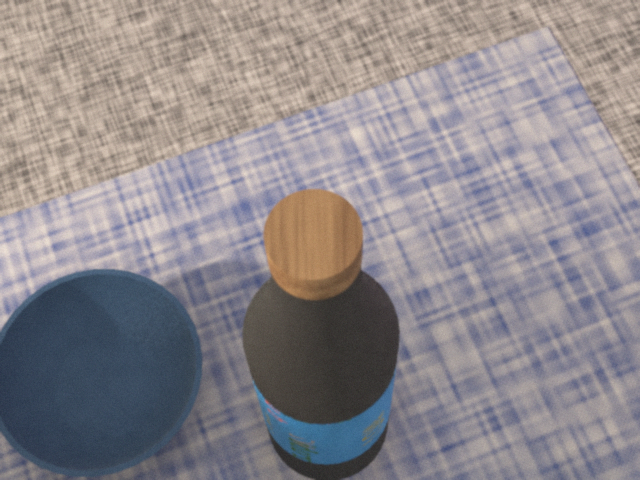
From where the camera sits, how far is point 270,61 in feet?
5.27

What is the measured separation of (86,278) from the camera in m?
0.53

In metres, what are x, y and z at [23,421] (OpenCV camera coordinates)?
(-0.144, 0.088, 0.516)

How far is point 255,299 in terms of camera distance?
400 millimetres

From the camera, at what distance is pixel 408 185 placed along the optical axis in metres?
0.58

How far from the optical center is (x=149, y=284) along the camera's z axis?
52.7cm

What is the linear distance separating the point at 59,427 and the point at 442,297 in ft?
0.67

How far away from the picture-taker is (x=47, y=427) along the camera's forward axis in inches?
20.62

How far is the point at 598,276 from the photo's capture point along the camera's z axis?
559 mm

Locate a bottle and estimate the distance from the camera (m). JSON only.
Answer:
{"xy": [321, 339], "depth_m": 0.363}

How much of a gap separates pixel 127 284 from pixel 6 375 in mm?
73

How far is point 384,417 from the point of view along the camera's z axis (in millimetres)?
464

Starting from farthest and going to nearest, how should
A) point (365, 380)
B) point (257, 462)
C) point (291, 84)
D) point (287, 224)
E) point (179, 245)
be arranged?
1. point (291, 84)
2. point (179, 245)
3. point (257, 462)
4. point (365, 380)
5. point (287, 224)

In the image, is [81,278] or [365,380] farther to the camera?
[81,278]

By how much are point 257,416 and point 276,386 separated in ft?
0.48

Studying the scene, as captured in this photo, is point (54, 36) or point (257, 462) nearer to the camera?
point (257, 462)

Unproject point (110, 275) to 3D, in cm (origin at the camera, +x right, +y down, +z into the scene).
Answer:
(-10.4, 1.8, 53.0)
